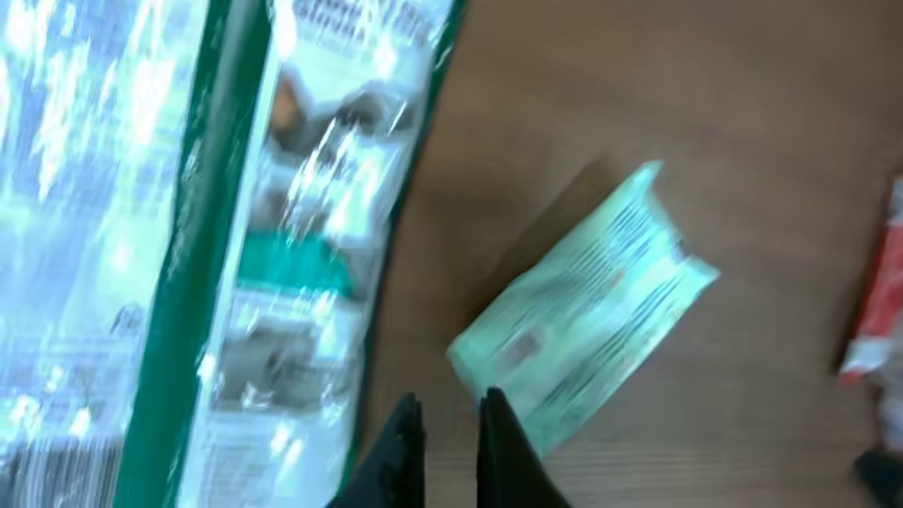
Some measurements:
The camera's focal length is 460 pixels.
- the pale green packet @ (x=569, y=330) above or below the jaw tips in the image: Above
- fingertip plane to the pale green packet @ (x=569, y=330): 0.101 m
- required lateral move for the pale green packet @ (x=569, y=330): Right
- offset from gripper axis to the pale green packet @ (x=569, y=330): Right 0.053 m; down 0.050 m
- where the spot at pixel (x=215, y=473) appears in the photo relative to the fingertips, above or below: Below
